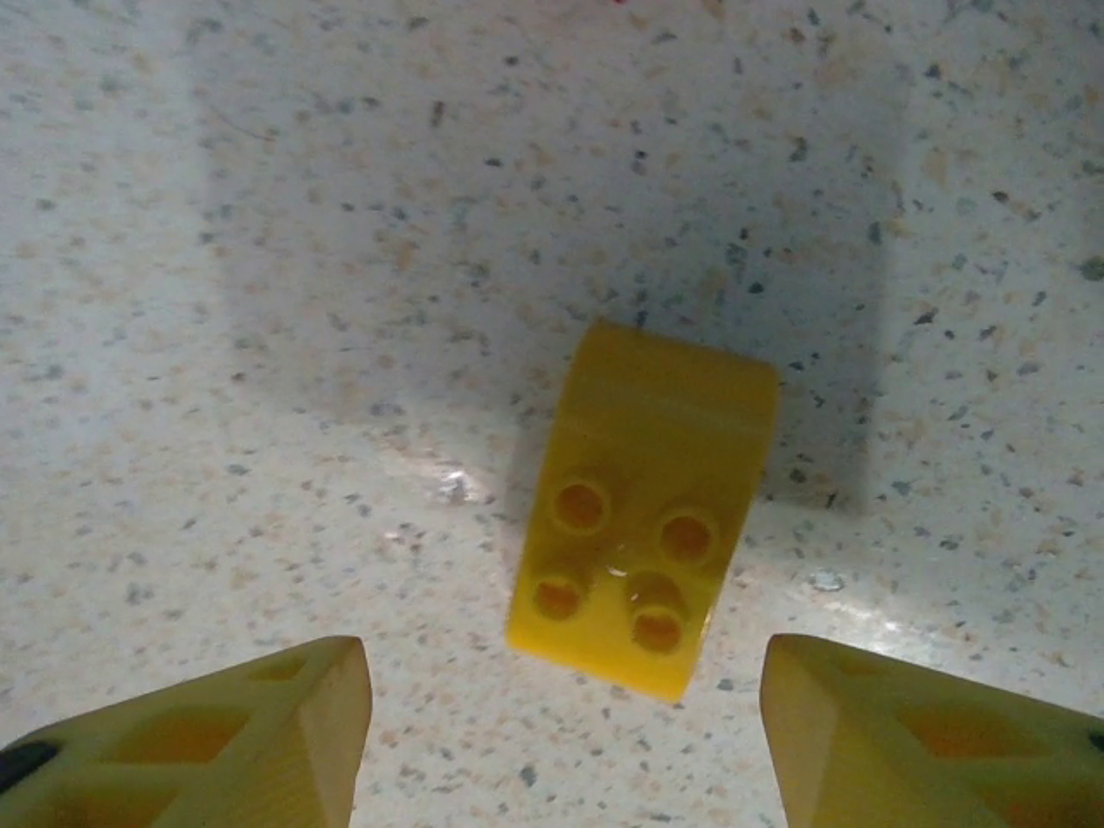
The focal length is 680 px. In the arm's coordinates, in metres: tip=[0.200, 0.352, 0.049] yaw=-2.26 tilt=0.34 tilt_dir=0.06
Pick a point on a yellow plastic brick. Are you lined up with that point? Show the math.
Yellow plastic brick: pixel (642, 509)
Going straight down, the gripper lands at: (587, 616)
Gap right in the picture ≈ 0.009 m
Gap up in the picture ≈ 0.019 m
Picture right, in the arm's axes = (cos(yaw), sin(yaw)) = (cos(-2.26), sin(-2.26)) = (-0.636, -0.772)
Picture up, in the arm's axes = (-sin(yaw), cos(yaw)) = (0.772, -0.636)
Move = gap right * picture right + gap up * picture up = 0.009 * (-0.636, -0.772) + 0.019 * (0.772, -0.636) = (0.009, -0.019) m
Target = tip + move = (0.200, 0.352) + (0.009, -0.019) = (0.209, 0.333) m
Length of the move = sqrt(0.009^2 + (-0.019)^2) = 0.021 m
Lined up (within 0.02 m)? 0.021 >= 0.02, so no
